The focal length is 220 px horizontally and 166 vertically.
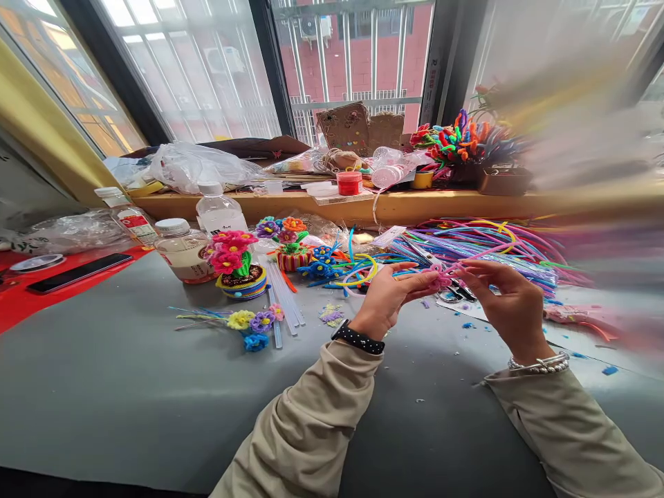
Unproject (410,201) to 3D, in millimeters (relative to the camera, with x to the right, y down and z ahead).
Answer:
(194, -157, 519)

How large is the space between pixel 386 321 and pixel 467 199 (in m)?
0.461

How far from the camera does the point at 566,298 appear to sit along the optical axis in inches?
13.16

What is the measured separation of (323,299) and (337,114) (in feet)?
3.467

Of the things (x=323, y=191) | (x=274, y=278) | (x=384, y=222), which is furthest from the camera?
(x=384, y=222)

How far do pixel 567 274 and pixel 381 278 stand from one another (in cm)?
37.8

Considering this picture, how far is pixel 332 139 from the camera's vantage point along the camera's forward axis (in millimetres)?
1011

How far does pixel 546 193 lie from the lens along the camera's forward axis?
0.470m

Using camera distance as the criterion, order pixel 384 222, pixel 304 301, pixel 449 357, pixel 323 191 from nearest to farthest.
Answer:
pixel 449 357 < pixel 304 301 < pixel 323 191 < pixel 384 222

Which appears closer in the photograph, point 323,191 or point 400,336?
point 400,336

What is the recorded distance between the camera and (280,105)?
960 mm

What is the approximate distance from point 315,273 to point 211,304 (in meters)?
0.181

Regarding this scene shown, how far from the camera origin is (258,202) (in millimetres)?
624

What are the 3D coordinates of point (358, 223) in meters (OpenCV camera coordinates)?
(0.079, -0.102, 0.640)

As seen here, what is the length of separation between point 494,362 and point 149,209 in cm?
97.4

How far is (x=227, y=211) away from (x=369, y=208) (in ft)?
1.070

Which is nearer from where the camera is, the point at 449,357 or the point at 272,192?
the point at 449,357

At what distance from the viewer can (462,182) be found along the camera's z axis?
21.89 inches

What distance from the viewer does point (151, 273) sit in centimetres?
48.1

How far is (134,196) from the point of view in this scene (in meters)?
0.716

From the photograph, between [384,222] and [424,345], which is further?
[384,222]

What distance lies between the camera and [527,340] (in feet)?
0.646

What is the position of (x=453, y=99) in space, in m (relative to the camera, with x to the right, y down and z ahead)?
(0.479, -0.782, 0.798)
